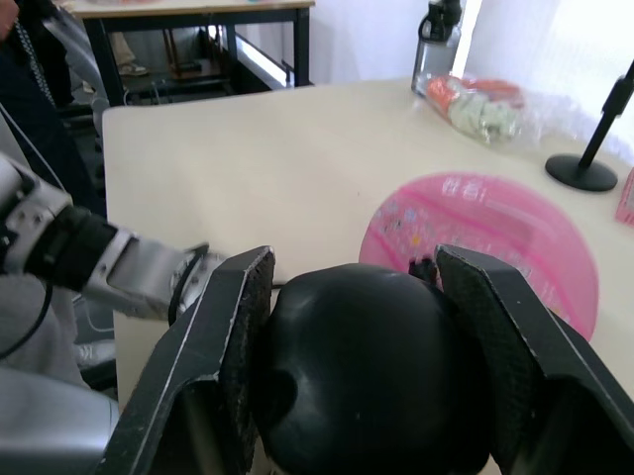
### From this vantage point, how far off is the point at column 66, row 285 in millimetres? A rough figure will do.
275 mm

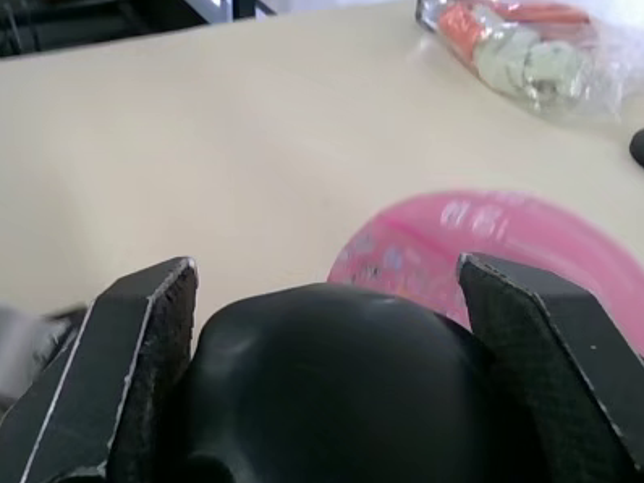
### From this vantage point, how far off is the point at column 233, row 477 in millimetres? A rough figure will do.
64 mm

